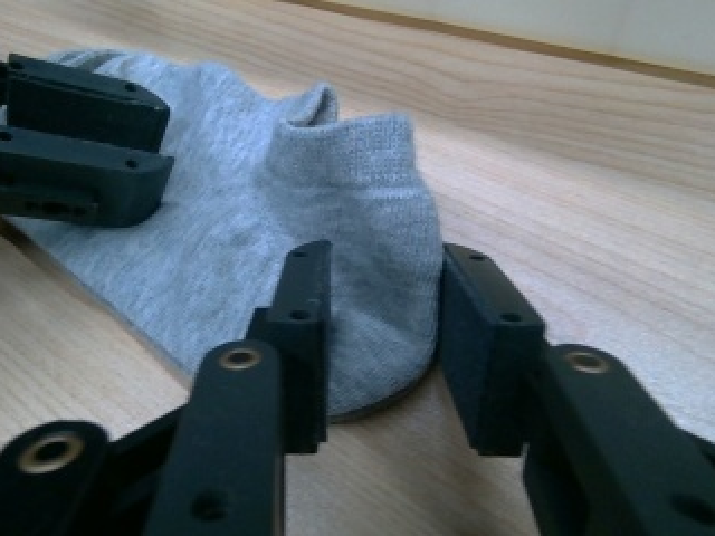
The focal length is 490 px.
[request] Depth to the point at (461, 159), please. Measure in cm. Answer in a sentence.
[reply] From the lens, the point at (461, 159) is about 13.7 cm away.
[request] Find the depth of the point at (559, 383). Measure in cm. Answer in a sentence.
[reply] The distance between the lens and the point at (559, 383) is 6.3 cm.
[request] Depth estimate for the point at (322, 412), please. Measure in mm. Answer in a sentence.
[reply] Looking through the camera, the point at (322, 412) is about 75 mm away.
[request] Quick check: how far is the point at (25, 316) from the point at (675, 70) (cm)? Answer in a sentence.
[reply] The straight-line distance between the point at (25, 316) and the point at (675, 70) is 19.7 cm.
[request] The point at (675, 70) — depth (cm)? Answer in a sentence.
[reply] The estimated depth of the point at (675, 70) from the camera is 14.1 cm.
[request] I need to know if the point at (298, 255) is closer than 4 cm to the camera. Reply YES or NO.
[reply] NO
